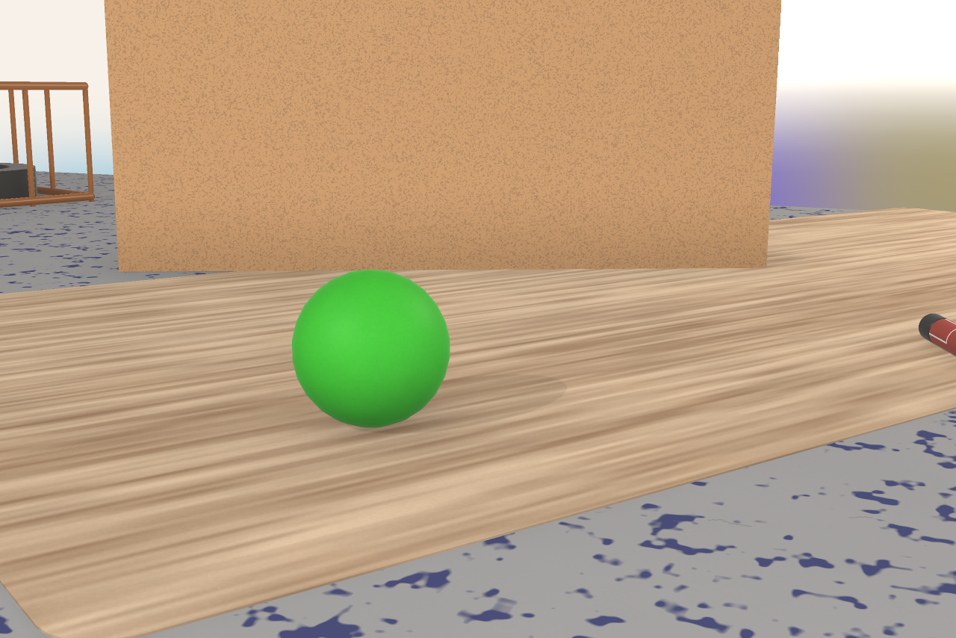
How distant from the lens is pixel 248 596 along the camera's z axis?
0.643 feet

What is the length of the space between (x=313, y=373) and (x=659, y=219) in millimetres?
299

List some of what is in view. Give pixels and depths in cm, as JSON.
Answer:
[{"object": "ball", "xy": [370, 348], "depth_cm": 27.1}]

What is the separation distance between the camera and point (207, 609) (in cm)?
19.1

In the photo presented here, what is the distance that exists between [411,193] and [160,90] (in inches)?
4.68

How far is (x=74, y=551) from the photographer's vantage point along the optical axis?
0.214 metres

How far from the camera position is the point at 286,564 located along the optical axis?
20.9 cm

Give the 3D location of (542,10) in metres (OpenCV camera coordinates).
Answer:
(0.029, -0.138, 0.519)

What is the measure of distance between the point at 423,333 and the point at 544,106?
273mm

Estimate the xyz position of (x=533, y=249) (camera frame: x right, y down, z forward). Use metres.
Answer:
(0.026, -0.032, 0.540)

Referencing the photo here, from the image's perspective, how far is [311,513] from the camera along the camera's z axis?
234 millimetres

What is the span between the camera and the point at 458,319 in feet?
1.398

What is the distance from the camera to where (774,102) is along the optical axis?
53.6 cm

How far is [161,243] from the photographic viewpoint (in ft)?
1.722

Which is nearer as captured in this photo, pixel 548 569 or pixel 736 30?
pixel 548 569

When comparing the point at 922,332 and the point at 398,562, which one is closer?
the point at 398,562

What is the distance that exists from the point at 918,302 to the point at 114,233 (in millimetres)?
431

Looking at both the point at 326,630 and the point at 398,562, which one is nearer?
the point at 326,630
